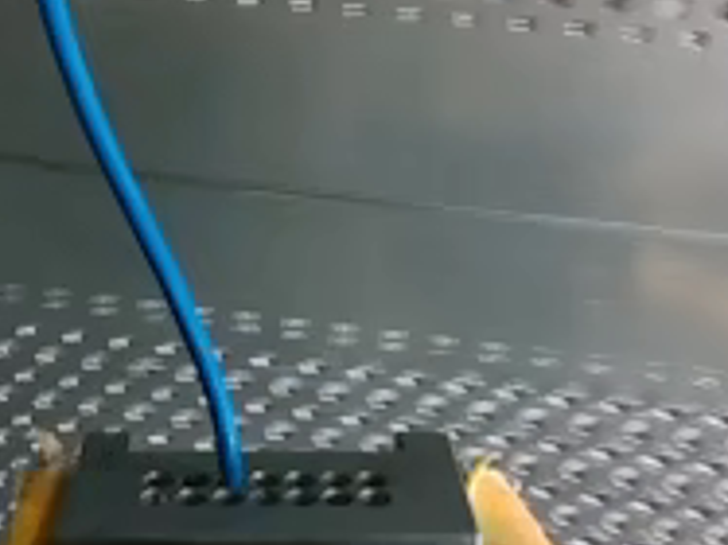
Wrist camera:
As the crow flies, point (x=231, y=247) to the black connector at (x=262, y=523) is 14.1 in.
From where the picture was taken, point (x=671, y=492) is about 18.8 in away.
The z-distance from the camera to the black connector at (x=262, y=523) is 4.3 in.
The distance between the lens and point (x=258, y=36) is 17.5 in.
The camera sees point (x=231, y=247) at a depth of 18.3 in.
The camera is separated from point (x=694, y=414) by 18.5 in.
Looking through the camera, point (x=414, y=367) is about 18.6 in away.
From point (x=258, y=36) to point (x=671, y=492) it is 9.5 in.
